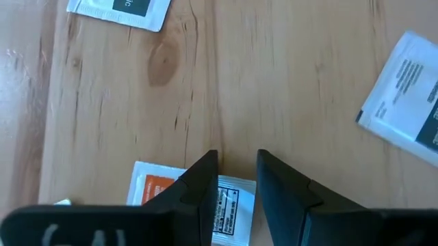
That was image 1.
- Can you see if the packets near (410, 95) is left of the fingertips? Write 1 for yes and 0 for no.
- 0
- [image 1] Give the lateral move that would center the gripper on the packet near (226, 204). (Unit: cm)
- 0.7 cm to the left.
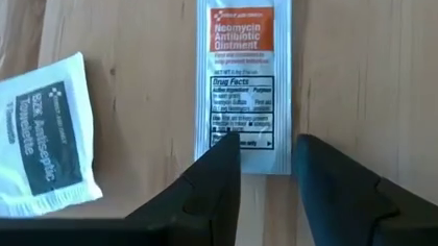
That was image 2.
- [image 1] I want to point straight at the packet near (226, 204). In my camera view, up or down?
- Down.
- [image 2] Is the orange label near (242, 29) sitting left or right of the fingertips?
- Left.
